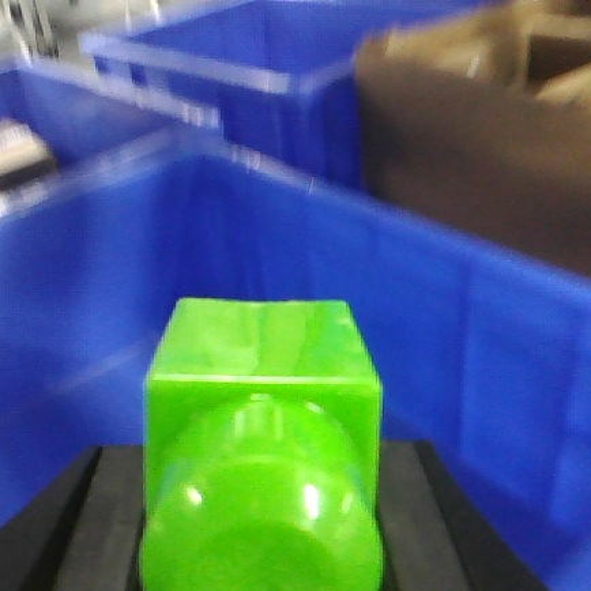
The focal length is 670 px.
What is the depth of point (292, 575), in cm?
8.4
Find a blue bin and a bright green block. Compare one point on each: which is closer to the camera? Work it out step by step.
Blue bin: at (493, 369), depth ≈ 38.5 cm
Bright green block: at (264, 360), depth ≈ 10.0 cm
Depths: 10.0 < 38.5
Closer to the camera: bright green block
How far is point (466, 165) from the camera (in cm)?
57.5
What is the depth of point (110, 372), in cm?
57.6
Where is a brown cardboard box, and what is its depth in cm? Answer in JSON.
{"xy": [507, 136], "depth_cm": 52.1}
